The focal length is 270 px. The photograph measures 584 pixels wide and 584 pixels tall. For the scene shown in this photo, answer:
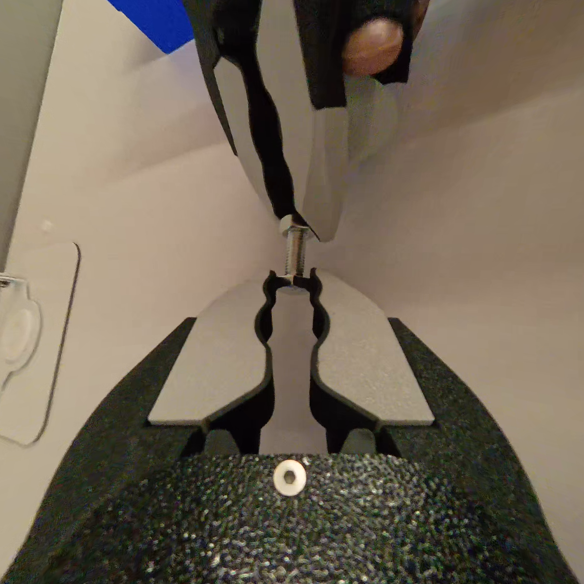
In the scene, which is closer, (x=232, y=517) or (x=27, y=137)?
(x=232, y=517)

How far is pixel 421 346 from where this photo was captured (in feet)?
0.280

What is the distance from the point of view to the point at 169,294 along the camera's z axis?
0.235 m

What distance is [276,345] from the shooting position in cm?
18.0

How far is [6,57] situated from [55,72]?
5.8cm

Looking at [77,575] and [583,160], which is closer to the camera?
[77,575]

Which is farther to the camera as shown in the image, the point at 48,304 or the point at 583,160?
the point at 48,304

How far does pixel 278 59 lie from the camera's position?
9.9cm

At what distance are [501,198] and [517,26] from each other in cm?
10.4

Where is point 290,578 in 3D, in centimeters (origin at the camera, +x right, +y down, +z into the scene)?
(0.0, 4.2, 3.9)

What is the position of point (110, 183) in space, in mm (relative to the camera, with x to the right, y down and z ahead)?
(-212, -126, 315)

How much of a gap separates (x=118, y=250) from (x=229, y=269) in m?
0.151

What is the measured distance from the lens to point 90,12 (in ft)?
1.463

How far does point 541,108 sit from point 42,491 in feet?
1.573

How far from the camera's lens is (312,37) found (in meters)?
0.085

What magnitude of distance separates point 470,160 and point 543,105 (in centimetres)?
4.0

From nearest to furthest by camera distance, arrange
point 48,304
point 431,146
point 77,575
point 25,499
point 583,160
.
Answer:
1. point 77,575
2. point 583,160
3. point 431,146
4. point 25,499
5. point 48,304

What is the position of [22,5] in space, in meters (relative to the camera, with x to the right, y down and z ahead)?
(-0.452, -0.480, 0.459)

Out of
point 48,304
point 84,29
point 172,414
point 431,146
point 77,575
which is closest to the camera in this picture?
point 77,575

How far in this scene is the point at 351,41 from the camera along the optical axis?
0.091 meters

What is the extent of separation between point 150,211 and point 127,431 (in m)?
0.261

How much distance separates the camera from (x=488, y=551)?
0.041m

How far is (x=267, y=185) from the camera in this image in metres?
0.137
